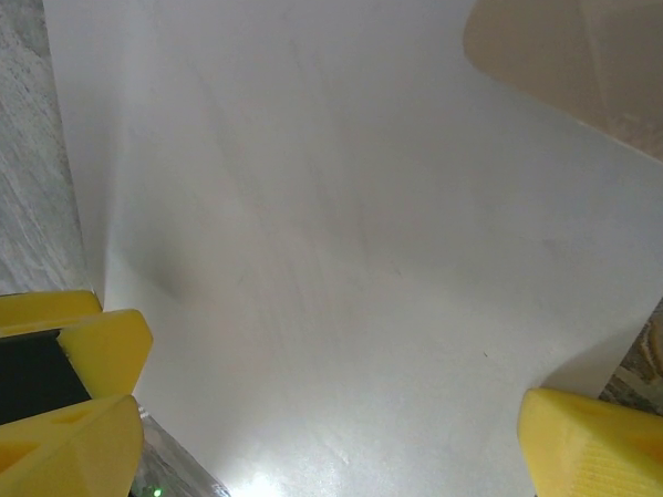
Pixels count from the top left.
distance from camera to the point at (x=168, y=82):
13 cm
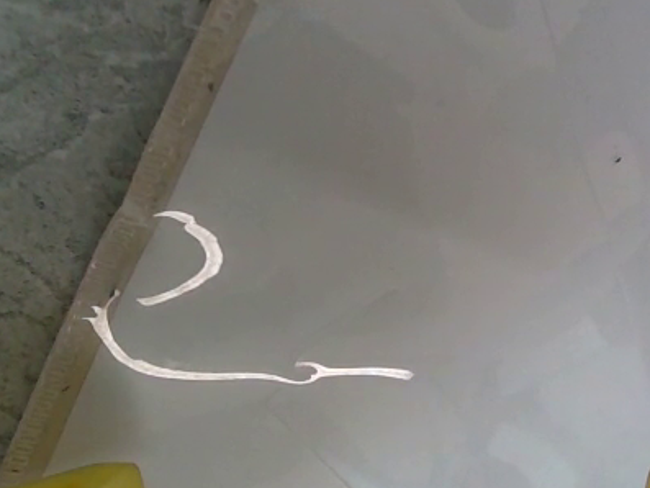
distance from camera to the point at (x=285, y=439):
12 cm
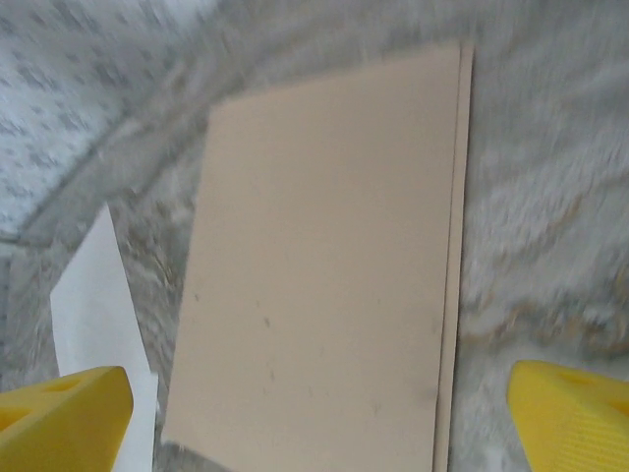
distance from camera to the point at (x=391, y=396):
23 cm
